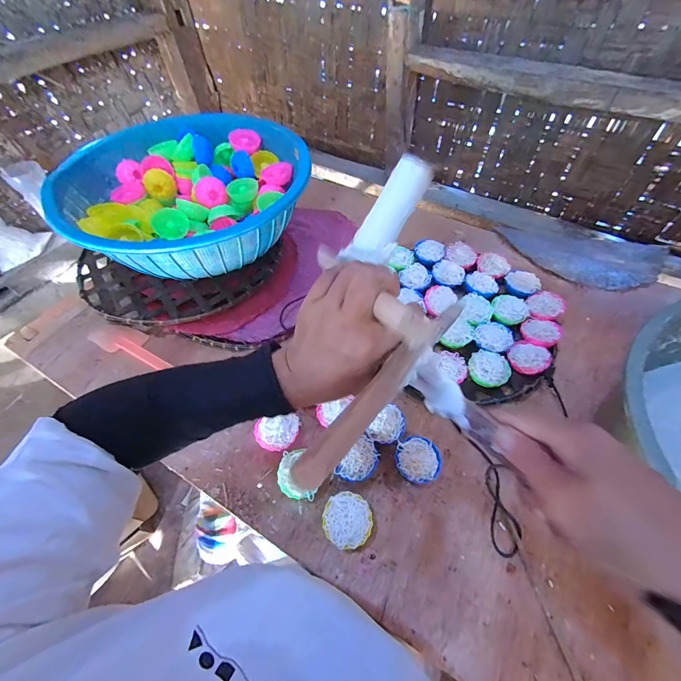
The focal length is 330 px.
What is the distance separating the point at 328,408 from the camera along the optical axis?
1.606 ft

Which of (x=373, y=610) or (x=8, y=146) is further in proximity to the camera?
(x=8, y=146)

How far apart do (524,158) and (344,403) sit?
71.2 cm

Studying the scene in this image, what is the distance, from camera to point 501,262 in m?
0.64

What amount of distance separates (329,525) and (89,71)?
3.788 ft

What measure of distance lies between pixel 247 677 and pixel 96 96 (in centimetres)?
120.4

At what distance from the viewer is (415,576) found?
0.40m

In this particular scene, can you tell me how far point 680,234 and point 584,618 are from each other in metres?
0.74

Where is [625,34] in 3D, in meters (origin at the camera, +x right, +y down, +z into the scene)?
(0.487, -0.524, 0.568)

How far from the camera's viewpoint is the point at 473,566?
40.6 cm

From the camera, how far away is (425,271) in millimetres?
632

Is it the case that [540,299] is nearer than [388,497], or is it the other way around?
[388,497]

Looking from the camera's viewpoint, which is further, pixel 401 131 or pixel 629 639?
pixel 401 131

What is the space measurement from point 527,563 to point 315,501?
0.898 ft

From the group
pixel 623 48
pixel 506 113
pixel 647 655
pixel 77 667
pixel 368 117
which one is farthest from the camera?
pixel 368 117

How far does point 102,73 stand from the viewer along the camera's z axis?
84.4 centimetres

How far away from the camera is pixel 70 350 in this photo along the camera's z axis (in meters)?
0.58

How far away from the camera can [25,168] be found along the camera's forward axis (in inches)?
30.72

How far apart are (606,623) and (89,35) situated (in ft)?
4.73

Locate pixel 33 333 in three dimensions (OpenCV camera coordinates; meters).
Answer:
(-0.554, -0.012, 0.599)

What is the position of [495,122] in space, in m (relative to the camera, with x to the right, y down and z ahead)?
(0.349, -0.494, 0.752)

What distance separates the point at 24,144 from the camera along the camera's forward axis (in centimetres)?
78.9

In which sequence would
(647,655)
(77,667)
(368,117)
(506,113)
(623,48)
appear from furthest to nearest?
(368,117) > (506,113) > (623,48) > (647,655) > (77,667)
